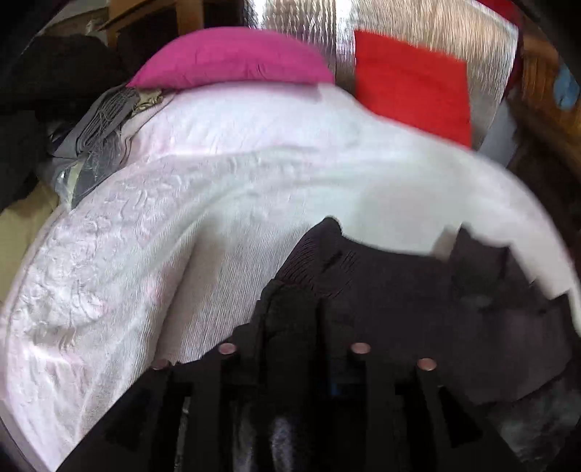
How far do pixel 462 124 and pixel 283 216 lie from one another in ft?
2.17

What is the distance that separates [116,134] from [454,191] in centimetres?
63.1

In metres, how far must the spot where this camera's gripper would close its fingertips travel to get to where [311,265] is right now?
0.03

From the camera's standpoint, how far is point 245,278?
0.18m

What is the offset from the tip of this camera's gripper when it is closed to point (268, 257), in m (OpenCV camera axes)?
(-0.019, -0.029, 0.069)

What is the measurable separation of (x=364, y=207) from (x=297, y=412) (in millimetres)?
226

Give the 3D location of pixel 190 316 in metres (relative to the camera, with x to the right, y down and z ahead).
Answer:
(-0.079, 0.053, 0.161)

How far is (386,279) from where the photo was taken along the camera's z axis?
16.5 cm

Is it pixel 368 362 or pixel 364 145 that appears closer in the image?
pixel 368 362

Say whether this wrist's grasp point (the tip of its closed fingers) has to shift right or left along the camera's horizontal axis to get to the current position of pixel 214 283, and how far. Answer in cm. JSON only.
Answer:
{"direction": "left", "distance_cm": 6.4}

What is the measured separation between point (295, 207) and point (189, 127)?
0.881 ft

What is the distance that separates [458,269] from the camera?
17.1 cm

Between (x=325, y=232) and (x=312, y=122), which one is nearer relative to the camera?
(x=325, y=232)

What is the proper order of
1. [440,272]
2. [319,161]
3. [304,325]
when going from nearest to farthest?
1. [304,325]
2. [440,272]
3. [319,161]

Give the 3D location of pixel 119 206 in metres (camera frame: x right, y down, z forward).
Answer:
(-0.248, -0.064, 0.252)

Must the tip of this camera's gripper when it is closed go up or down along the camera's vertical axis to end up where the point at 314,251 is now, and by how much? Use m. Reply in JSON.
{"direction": "up", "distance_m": 0.034}

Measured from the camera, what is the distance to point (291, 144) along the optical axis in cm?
32.2

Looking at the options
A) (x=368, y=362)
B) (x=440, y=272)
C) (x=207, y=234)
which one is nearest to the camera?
(x=368, y=362)

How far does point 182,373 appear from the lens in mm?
66

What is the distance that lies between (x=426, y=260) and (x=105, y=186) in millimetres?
498

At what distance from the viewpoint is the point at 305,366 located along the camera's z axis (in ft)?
0.28

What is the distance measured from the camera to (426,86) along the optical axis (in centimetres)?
42.7

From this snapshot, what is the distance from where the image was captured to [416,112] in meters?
0.45

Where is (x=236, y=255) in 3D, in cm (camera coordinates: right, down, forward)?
(-4.9, 0.4, 20.0)

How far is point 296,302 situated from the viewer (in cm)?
12.3

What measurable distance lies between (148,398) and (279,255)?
0.16m

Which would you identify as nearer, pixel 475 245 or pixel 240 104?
pixel 475 245
